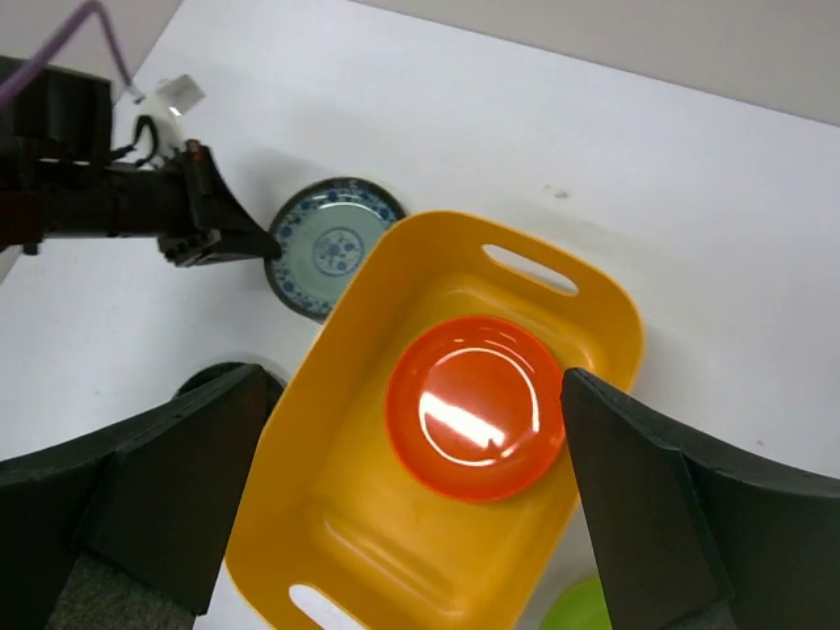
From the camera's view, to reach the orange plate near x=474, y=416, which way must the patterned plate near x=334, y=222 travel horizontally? Right.
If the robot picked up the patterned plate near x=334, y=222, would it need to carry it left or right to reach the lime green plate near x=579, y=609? Right.
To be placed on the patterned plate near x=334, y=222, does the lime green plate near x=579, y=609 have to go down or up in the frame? Up.
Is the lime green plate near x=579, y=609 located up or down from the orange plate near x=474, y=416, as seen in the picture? Down.
